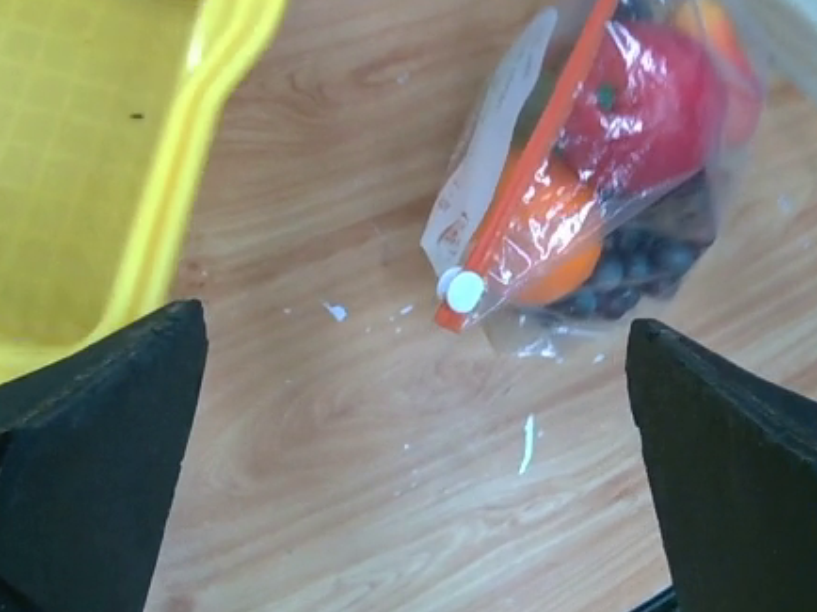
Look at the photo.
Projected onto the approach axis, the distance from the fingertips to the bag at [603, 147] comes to 14.9 cm.
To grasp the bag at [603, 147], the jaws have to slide right.
